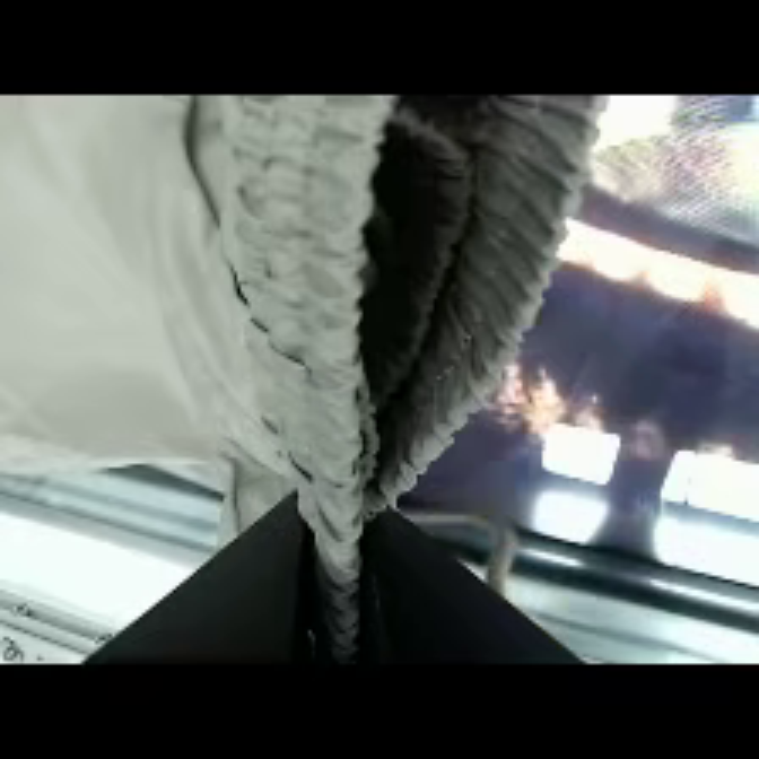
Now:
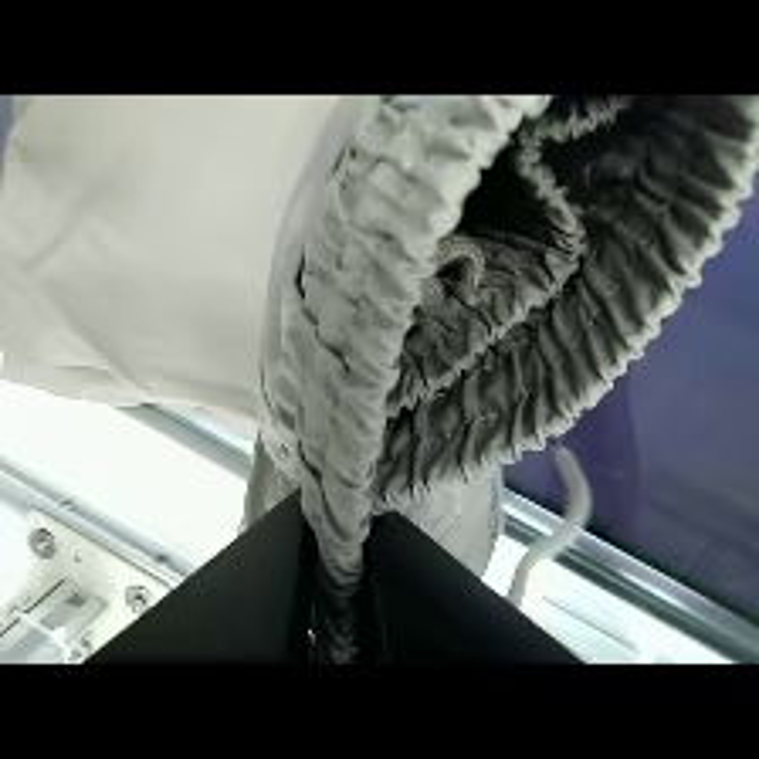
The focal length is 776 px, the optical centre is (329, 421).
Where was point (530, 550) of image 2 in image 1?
hidden
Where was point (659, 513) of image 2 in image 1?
[465, 472]
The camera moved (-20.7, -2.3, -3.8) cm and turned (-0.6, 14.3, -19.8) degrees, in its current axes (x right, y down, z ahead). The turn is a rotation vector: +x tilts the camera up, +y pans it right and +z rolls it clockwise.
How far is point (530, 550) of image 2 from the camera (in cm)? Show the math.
Same point in image 1: hidden, so can't triangulate
Estimated depth ~ 43.3 cm
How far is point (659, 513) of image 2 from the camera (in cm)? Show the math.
Same point in image 1: (465, 472)
Lens distortion: small
Corrected for the turn = (465, 472) rotated by (0.6, -14.3, 19.8) degrees = (250, 473)
Shift in x = 250 - 659 = -409 px
Pixels from centre = 250 - 329 = -79 px
Depth = (focal length * move right - pixels from centre * move ahead) / shift = (776 * (-20.7) - (-79) * (-3.8)) / (-409) = (-16063.2 - 300.2) / (-409) = -16363.4 / (-409) = 40.0 cm
